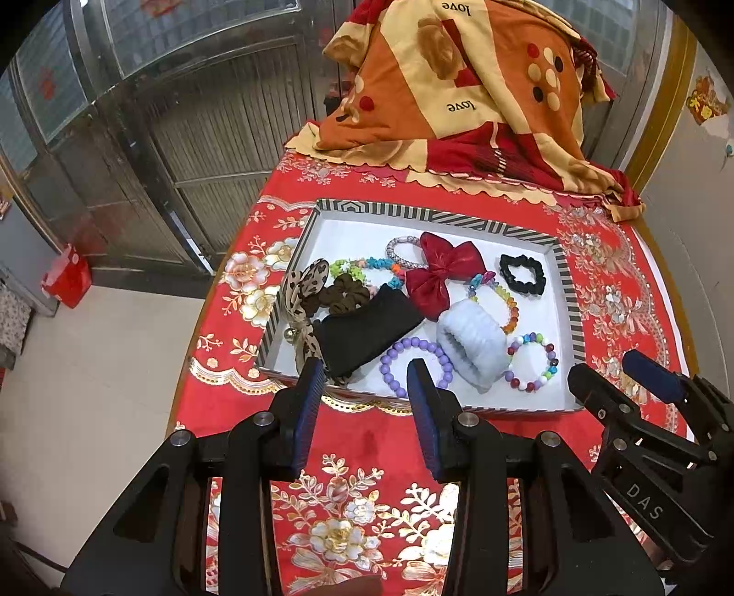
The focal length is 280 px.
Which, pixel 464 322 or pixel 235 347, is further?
pixel 235 347

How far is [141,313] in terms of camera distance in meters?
1.242

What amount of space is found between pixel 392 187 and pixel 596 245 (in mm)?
361

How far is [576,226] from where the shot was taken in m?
0.373

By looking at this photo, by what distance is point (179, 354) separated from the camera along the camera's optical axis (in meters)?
1.137

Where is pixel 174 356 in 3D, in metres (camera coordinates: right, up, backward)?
(-0.914, -0.273, -1.130)

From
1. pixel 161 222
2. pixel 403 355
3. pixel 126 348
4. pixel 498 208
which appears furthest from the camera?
pixel 126 348

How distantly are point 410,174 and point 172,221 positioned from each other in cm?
106.1

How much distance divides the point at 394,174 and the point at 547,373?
0.362m

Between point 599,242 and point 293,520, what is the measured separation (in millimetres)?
582

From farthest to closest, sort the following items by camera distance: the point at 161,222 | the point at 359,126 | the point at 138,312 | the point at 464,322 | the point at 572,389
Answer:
the point at 138,312, the point at 161,222, the point at 359,126, the point at 464,322, the point at 572,389

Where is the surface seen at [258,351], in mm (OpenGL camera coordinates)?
(-95, -47, -243)

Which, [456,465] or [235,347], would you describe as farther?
[235,347]

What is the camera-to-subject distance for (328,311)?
0.304 meters

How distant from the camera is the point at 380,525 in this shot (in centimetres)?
19.3

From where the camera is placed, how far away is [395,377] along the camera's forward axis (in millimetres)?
263

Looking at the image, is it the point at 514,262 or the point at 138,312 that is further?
the point at 138,312

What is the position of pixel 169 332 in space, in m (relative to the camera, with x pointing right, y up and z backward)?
(-0.985, -0.164, -1.188)

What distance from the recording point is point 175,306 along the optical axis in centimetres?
126.0

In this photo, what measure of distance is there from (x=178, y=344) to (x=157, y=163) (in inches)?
33.22

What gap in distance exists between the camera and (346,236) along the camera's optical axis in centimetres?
35.6

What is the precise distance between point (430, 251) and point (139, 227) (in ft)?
4.468

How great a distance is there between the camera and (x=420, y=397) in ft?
0.325
